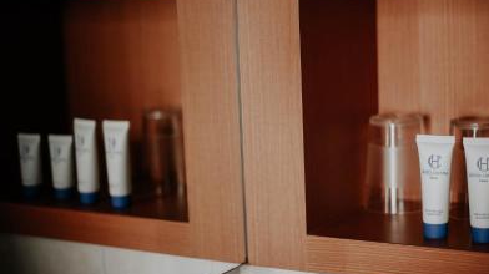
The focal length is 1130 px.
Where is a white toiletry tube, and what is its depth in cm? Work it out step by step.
Position in the image: (483, 184)
Endpoints: (483, 242), (484, 137)
Span in the image = sqrt((484 - 483)^2 + (242 - 137)^2) = 105 px
Physical span ≈ 10.3 cm
Depth = focal length * physical span / span in the image = 1130 * 10.3 / 105 = 110.8 cm
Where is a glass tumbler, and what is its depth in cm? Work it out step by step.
Position in the image: (459, 163)
Endpoints: (468, 218), (478, 117)
Span in the image = sqrt((478 - 468)^2 + (218 - 117)^2) = 101 px
Physical span ≈ 10.8 cm
Depth = focal length * physical span / span in the image = 1130 * 10.8 / 101 = 120.8 cm
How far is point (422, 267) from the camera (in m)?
1.127
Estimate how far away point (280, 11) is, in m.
1.150
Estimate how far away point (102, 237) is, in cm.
112.6
